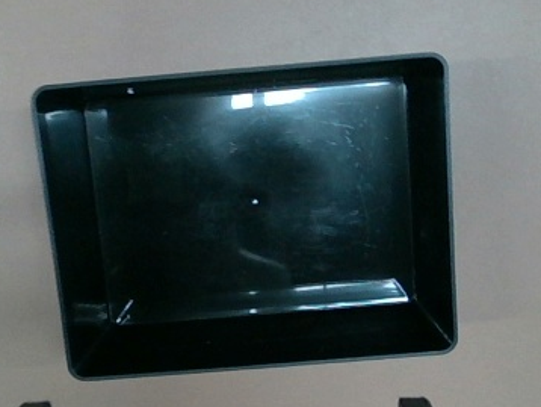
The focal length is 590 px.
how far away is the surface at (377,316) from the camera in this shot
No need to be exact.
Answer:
55 centimeters
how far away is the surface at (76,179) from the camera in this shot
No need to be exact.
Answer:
52 centimeters
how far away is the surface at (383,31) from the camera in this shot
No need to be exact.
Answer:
54 centimeters
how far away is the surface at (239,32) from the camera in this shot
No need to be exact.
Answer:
54 centimeters
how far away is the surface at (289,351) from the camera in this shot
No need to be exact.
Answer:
50 centimeters
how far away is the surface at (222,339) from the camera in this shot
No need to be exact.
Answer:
53 centimeters
